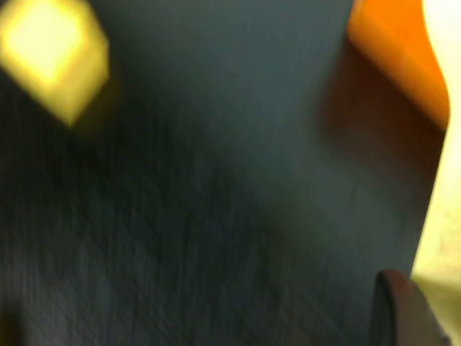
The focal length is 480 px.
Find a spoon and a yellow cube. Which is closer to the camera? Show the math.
Spoon: at (460, 183), depth ≈ 10.3 cm
Yellow cube: at (51, 44), depth ≈ 24.4 cm
Comparison: 10.3 < 24.4
Closer to the camera: spoon
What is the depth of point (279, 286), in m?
0.265
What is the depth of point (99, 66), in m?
0.280
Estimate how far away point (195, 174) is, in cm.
27.5
